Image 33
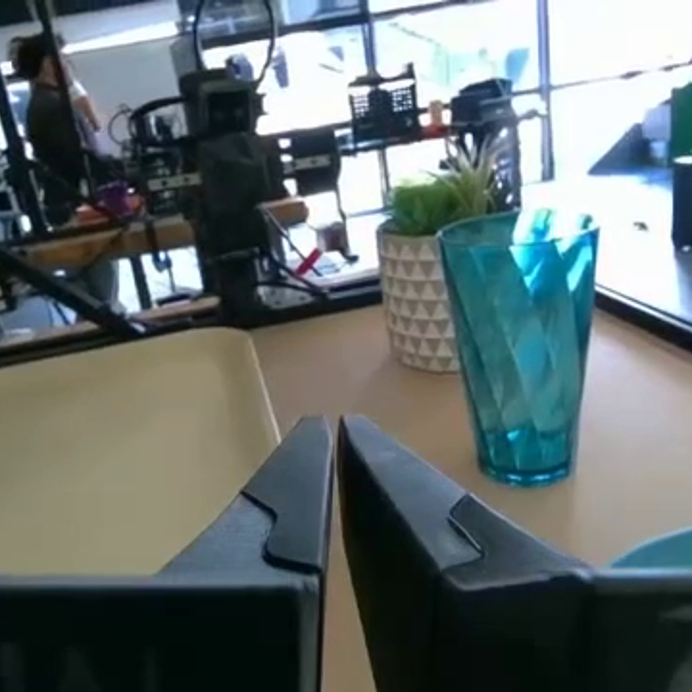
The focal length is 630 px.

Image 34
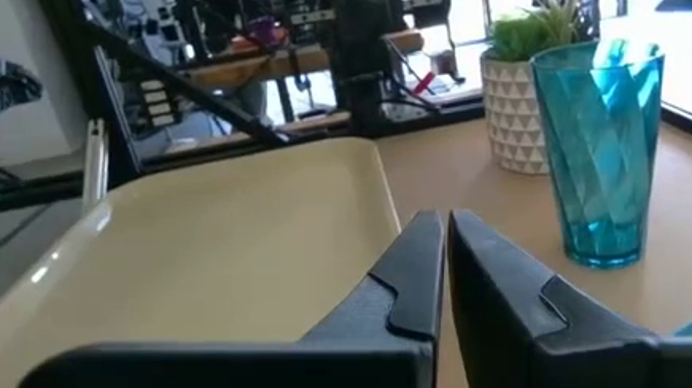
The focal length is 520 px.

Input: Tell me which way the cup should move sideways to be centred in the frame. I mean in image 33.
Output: Left.
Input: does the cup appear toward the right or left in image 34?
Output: Right.
